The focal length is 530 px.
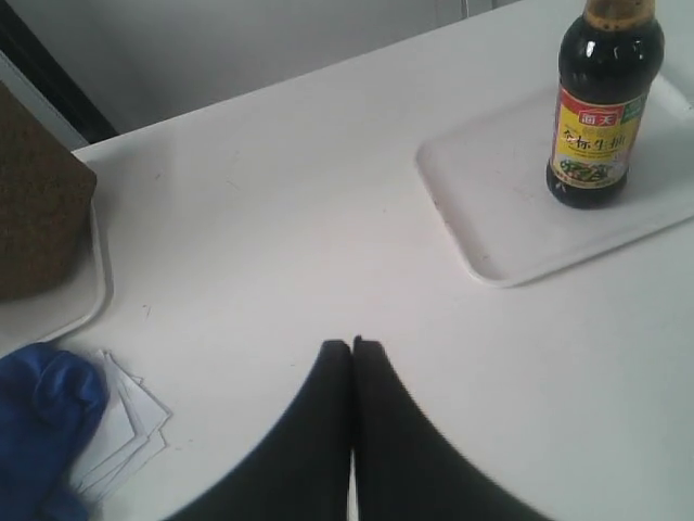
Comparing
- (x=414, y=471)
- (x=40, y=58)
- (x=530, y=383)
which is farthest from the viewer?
(x=40, y=58)

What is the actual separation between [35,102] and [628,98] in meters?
1.046

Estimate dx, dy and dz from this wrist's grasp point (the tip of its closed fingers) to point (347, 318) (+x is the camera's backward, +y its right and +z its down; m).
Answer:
(-0.366, 0.001, 0.043)

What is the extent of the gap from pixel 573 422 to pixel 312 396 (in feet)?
1.182

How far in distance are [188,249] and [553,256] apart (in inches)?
14.64

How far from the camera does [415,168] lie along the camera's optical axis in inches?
21.68

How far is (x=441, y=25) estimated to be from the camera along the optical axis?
1.102 metres

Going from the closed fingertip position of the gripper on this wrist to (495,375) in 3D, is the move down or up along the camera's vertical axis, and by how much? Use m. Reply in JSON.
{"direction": "down", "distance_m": 0.077}

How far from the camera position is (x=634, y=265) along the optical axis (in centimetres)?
44.6

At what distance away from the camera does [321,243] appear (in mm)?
542

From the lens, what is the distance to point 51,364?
0.510 meters

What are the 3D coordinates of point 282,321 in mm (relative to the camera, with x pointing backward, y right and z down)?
(-500, -59, 80)

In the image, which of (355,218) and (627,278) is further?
(355,218)

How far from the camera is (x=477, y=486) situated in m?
0.066

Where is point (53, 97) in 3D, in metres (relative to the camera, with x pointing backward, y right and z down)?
(-1.071, -0.579, -0.276)

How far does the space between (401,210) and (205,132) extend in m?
0.302

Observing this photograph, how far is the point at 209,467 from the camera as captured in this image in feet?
1.440

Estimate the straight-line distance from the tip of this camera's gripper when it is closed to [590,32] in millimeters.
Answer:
327

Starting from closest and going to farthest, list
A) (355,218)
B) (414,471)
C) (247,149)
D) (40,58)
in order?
(414,471)
(355,218)
(247,149)
(40,58)

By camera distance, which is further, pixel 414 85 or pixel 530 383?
pixel 414 85

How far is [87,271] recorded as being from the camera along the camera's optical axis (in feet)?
1.965

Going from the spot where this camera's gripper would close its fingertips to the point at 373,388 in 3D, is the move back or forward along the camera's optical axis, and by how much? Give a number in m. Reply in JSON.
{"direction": "back", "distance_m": 0.026}

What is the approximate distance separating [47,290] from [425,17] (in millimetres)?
855

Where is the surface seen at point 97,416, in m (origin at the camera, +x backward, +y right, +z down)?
(-0.485, -0.223, 0.162)

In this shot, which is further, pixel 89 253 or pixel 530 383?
pixel 89 253

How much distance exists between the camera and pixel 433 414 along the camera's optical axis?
0.418 metres

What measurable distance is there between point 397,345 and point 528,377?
0.107 m
